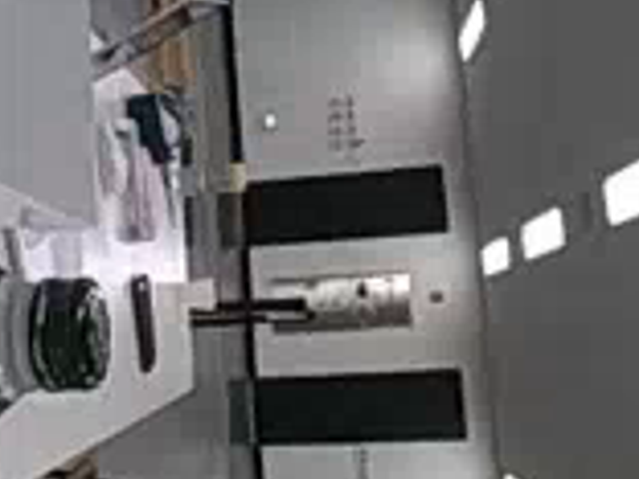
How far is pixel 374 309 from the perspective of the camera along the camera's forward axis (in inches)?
308.98

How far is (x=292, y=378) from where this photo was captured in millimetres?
7876

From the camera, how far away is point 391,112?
302.53 inches

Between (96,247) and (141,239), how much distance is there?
0.908 feet

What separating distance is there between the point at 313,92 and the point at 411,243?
4.985ft

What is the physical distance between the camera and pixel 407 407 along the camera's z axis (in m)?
7.951

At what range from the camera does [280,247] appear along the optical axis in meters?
7.766

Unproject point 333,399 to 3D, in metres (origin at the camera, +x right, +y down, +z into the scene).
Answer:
(0.088, 1.382, 7.914)

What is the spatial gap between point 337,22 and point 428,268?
2.197 metres

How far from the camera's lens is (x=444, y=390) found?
7.950 metres

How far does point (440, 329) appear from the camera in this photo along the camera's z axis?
25.898 ft

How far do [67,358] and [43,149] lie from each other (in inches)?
9.45

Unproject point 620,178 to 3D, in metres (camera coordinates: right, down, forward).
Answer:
(1.507, -0.321, 5.012)

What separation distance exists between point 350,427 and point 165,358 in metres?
6.475

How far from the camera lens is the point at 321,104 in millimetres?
7646

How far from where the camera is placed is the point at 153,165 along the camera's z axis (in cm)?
156.0

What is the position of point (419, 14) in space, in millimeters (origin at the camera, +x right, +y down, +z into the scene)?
(783, -1860, 7636)
